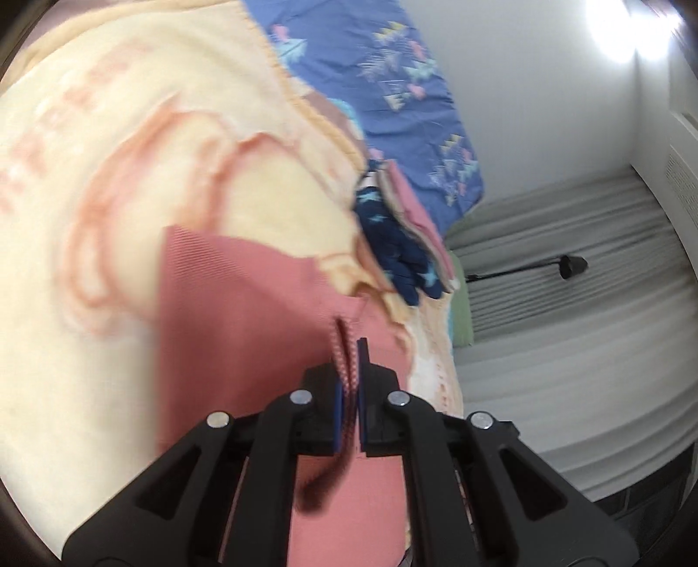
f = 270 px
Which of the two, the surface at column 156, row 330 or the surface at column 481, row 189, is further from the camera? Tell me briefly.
the surface at column 481, row 189
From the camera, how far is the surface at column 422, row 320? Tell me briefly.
It's 26.0 inches away.
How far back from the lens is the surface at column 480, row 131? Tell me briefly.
I'd estimate 45.0 inches.
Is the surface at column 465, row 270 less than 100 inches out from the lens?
Yes
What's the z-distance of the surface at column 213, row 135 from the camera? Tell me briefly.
I'd say 7.7 inches.
